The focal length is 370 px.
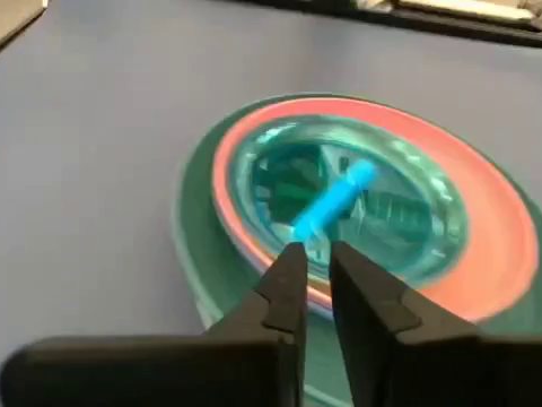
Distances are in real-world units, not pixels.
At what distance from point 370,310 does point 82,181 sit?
0.269 m

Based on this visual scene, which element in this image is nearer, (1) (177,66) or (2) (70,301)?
(2) (70,301)

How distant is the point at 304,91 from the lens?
398 millimetres

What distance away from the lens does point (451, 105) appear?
1.374 ft

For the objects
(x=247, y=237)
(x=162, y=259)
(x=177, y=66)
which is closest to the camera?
(x=247, y=237)

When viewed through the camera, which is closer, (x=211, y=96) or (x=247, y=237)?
(x=247, y=237)

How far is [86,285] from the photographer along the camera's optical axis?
227mm

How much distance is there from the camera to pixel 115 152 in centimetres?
30.3

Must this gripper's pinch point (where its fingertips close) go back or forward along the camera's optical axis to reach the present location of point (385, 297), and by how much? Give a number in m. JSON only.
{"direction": "back", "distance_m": 0.039}

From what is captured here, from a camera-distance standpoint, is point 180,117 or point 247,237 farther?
point 180,117

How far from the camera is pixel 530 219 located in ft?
0.757

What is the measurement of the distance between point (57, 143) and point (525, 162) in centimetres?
44.3

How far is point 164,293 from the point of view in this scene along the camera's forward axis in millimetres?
230

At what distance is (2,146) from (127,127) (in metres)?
0.095

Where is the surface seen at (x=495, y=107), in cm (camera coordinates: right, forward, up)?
(26.8, 42.9, 11.4)

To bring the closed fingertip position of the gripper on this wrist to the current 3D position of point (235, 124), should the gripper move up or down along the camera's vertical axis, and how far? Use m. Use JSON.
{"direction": "up", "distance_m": 0.074}

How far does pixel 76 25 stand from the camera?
429mm

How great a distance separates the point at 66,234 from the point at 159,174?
0.080 meters

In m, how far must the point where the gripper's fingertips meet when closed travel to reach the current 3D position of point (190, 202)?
0.125

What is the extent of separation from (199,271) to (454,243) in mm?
148

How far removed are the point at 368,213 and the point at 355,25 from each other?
1.310ft

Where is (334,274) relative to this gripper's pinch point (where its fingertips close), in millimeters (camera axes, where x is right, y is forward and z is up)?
(4, -16, 1)

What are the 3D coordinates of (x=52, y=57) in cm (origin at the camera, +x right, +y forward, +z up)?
(-22.7, 38.1, 15.2)

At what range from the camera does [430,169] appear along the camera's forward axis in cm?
25.6

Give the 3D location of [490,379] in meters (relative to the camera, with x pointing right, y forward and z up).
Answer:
(0.023, 0.037, -0.018)

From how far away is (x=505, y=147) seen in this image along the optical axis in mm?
380

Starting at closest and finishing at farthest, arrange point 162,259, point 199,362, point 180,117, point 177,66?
point 199,362 → point 162,259 → point 180,117 → point 177,66
